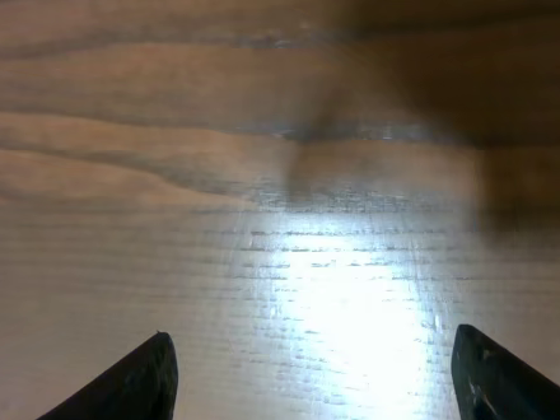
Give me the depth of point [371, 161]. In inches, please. 4.5
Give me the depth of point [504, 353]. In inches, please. 2.8
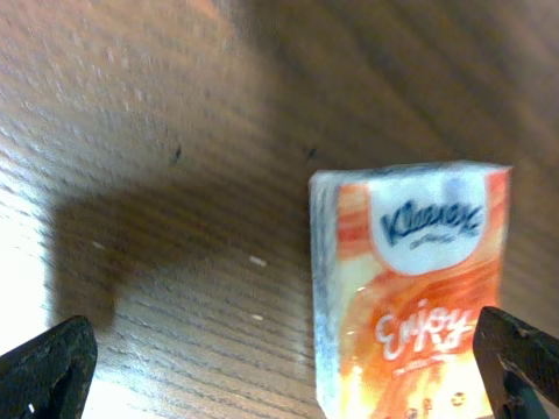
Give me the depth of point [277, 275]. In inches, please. 4.5
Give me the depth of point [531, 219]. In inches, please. 5.4
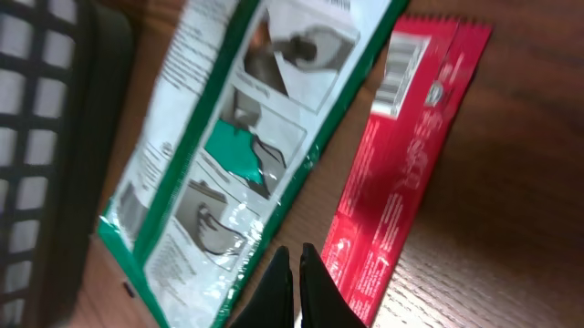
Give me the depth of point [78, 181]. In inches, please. 9.6
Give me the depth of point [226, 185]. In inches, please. 6.0
